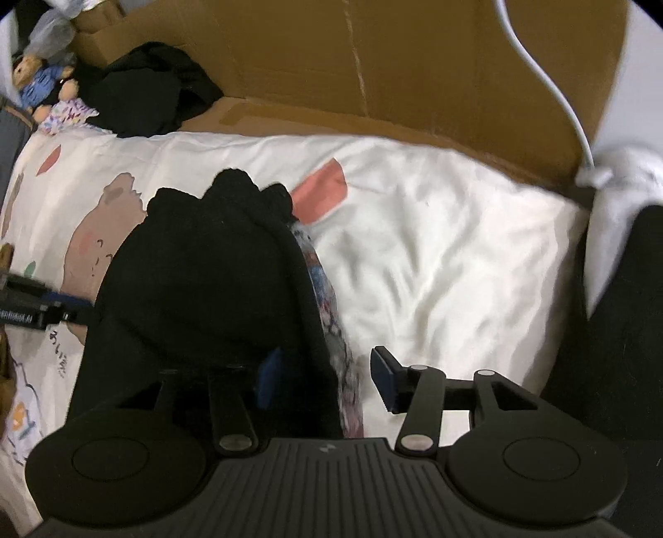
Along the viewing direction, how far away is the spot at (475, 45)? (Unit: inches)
Depth: 6.5 in.
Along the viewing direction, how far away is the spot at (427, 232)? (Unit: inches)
Depth: 7.9 in.
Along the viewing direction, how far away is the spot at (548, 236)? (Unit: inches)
Depth: 7.2 in.
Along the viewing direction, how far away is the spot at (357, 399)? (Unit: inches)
Depth: 6.3 in.
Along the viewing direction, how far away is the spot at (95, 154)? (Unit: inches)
Depth: 15.3 in.
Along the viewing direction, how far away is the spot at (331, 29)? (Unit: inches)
Depth: 8.7 in.
